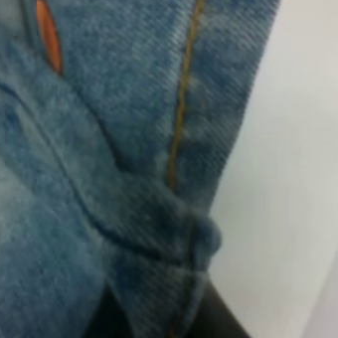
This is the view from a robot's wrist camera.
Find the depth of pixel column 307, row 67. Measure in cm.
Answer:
38.1 centimeters.
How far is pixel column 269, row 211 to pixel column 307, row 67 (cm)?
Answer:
9.5 centimeters.
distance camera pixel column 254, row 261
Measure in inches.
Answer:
16.0 inches.
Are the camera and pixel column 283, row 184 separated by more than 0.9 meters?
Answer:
No.
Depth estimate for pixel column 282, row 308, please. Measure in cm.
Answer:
43.3 centimeters.
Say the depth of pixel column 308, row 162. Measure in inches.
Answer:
15.9 inches.
